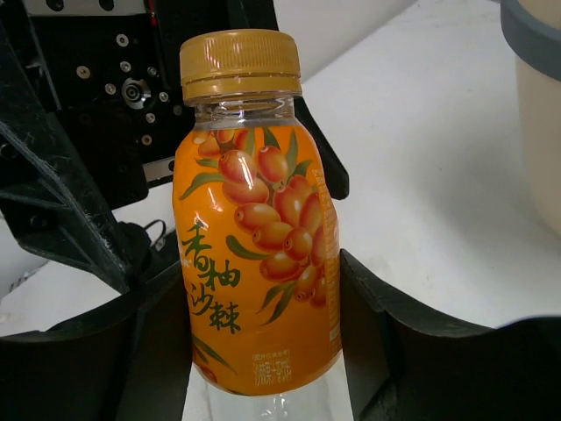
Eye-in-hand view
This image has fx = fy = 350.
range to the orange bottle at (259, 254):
4.1 in.
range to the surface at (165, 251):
25.9 in.
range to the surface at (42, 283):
33.0 in.
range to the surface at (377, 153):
21.0 in.
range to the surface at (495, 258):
14.6 in.
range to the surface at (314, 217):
4.3 in.
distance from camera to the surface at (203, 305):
4.2 in.
